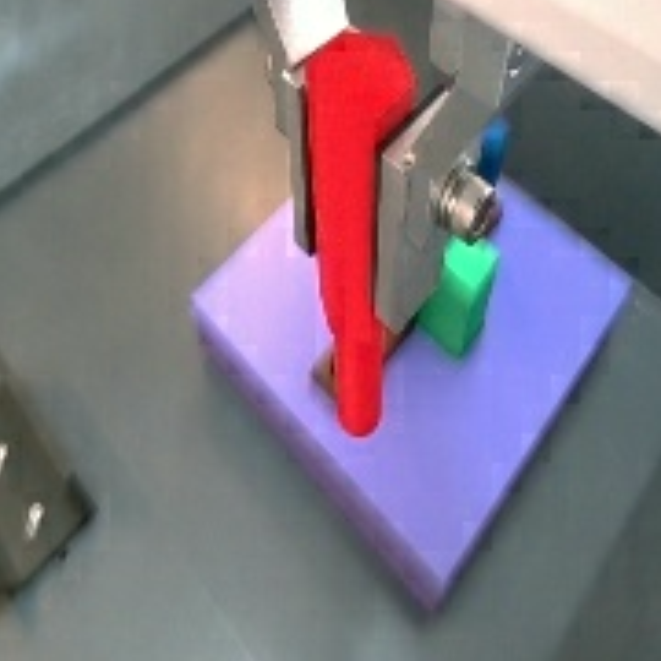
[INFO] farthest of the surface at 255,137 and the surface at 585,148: surface at 255,137
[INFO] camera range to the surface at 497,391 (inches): 15.0
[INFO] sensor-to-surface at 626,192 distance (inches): 18.4
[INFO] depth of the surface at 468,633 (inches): 14.3
